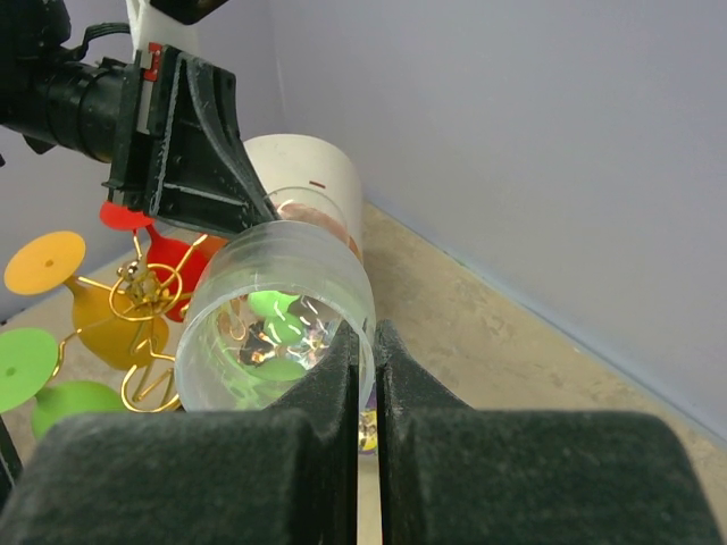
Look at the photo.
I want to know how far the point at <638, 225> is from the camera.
It's about 555 mm away.
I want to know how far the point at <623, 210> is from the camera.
It's about 558 mm away.
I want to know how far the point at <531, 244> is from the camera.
It's about 696 mm away.
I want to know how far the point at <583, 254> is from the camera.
It's about 637 mm away.
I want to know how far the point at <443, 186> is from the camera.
It's about 767 mm away.
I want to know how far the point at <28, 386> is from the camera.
It's about 344 mm away.
